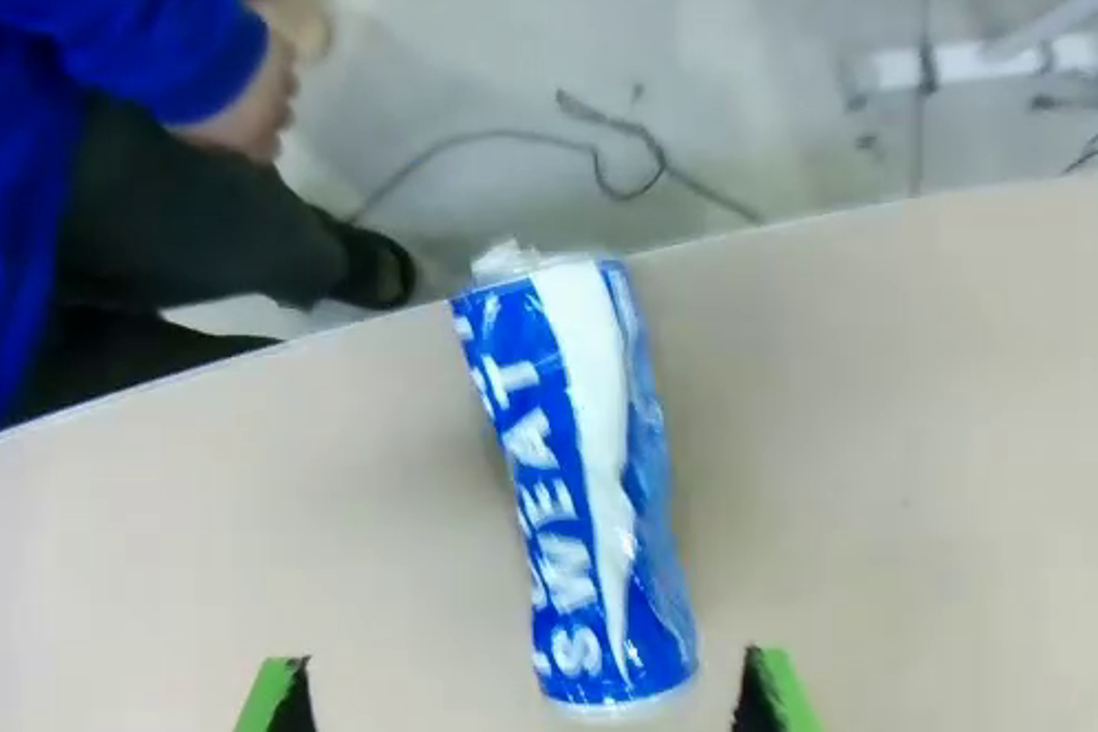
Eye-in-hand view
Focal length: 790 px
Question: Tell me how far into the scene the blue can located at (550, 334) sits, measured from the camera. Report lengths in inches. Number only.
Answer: 8.3

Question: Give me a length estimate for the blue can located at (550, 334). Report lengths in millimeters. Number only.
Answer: 126

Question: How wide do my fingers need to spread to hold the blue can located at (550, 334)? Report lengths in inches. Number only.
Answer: 1.8

